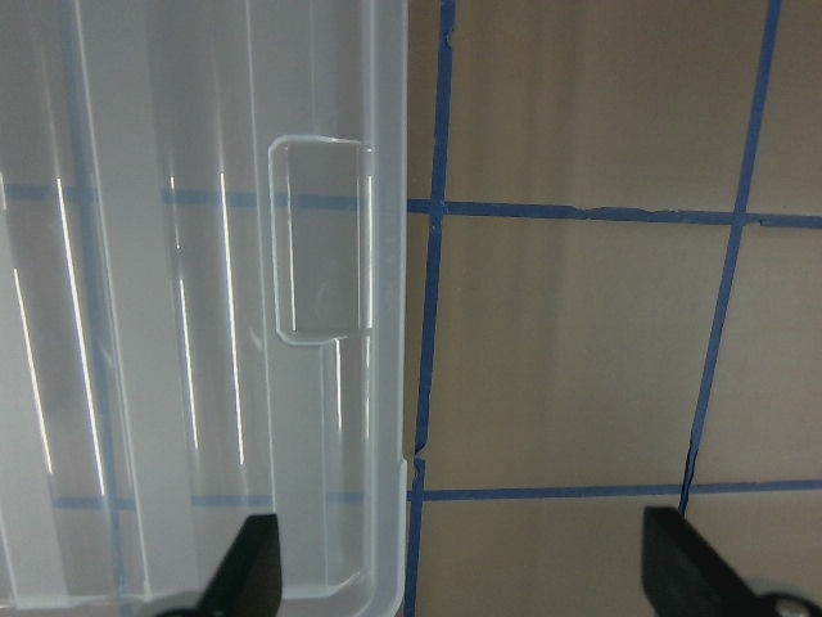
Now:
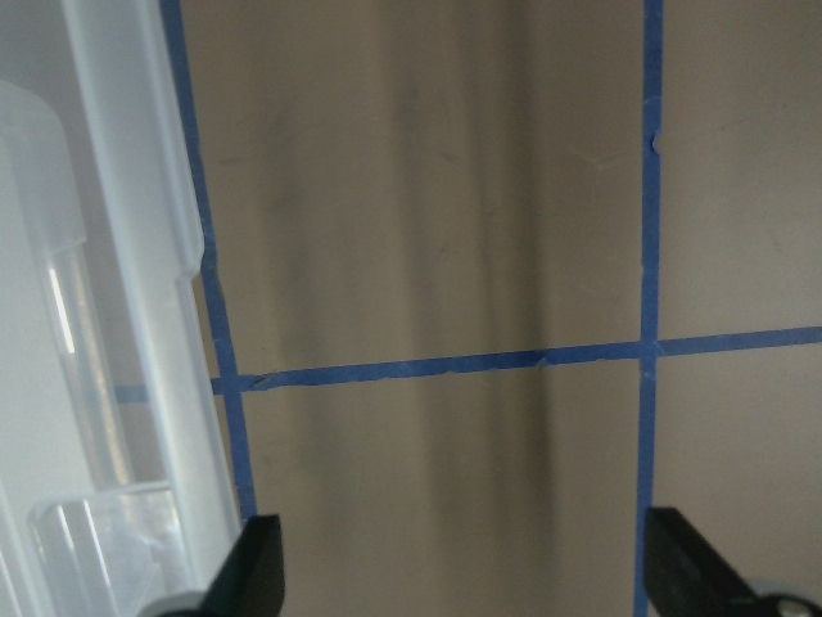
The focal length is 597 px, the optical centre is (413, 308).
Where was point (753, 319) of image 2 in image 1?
[519, 193]
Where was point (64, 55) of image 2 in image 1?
out of view
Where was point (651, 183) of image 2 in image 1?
[443, 70]
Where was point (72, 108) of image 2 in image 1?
out of view
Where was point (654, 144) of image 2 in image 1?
[446, 39]
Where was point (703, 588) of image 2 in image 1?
on the gripper
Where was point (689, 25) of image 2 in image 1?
out of view
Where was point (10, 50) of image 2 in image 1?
out of view
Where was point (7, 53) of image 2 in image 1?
out of view
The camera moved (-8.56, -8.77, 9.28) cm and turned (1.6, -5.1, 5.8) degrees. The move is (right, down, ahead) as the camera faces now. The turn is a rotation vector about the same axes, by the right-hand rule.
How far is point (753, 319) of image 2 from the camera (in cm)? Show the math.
Same point in image 1: (519, 193)
Lens distortion: small
Corrected for the turn = (519, 193) rotated by (-1.6, 5.1, -5.8) degrees = (562, 195)
Disparity in x = 562 - 753 = -191 px
Pixels from centre = 562 - 413 = 149 px
Depth = (focal length · move right - pixels from centre · move ahead) / disparity = (597 · (-8.56) - 149 · 9.28) / (-191) = (-5110.32 - 1382.72) / (-191) = -6493.04 / (-191) = 34.0 cm
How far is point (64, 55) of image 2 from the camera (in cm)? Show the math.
Same point in image 1: out of view, so can't triangulate
Estimated depth ≈ 28.6 cm
